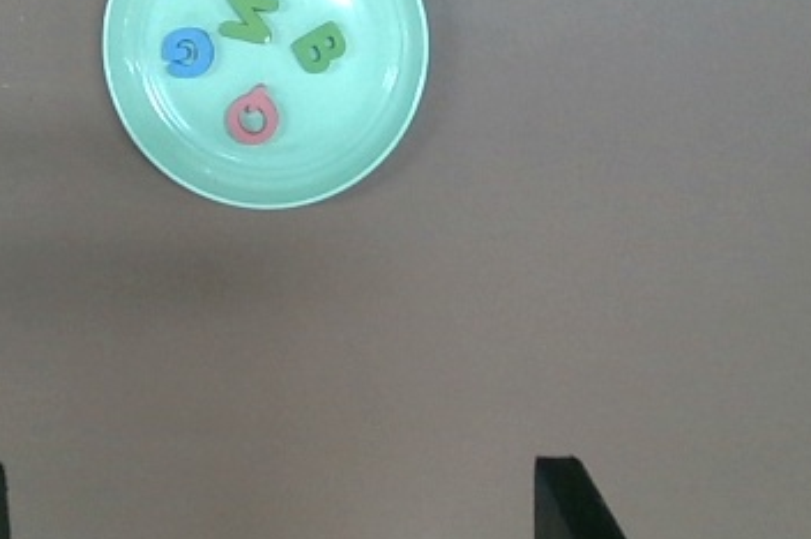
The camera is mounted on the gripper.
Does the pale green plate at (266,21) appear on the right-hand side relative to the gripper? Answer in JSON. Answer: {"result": false}
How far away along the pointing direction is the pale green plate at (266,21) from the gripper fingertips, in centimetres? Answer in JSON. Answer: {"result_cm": 41.2}
